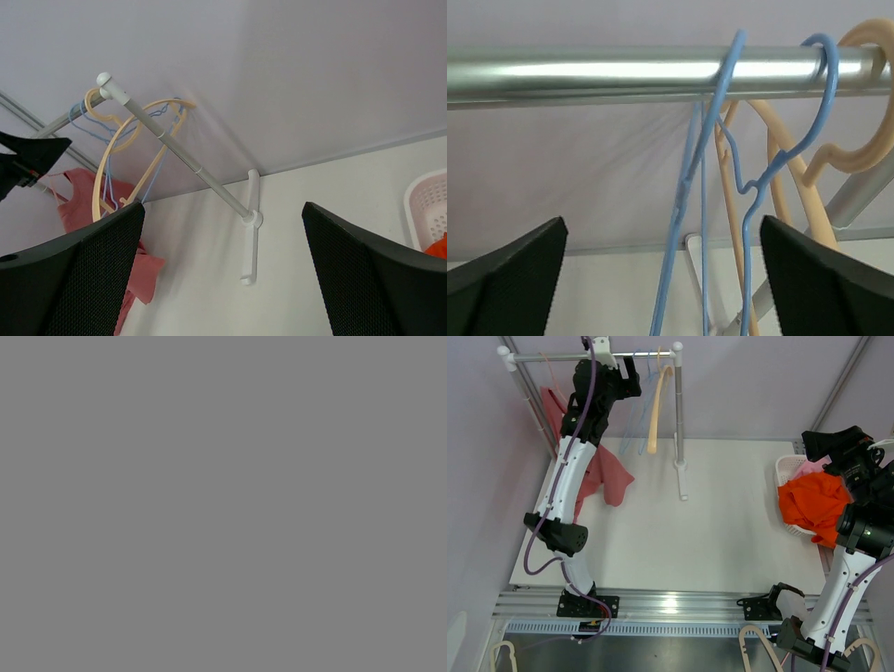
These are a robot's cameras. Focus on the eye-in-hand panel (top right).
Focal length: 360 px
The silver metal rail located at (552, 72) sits 7.1 cm from the gripper's fingertips.
